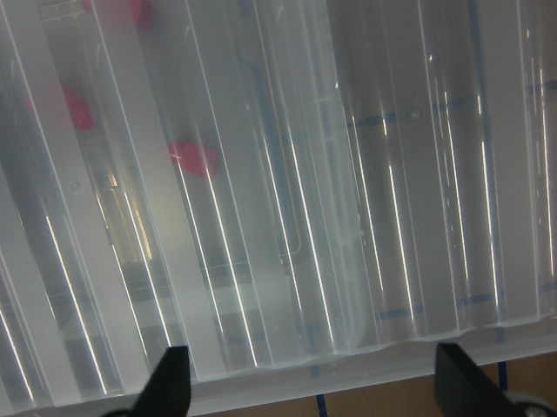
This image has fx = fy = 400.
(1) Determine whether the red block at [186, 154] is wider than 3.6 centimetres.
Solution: No
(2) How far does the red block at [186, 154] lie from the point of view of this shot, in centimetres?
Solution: 28.8
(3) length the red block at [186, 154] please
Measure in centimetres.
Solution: 3.3
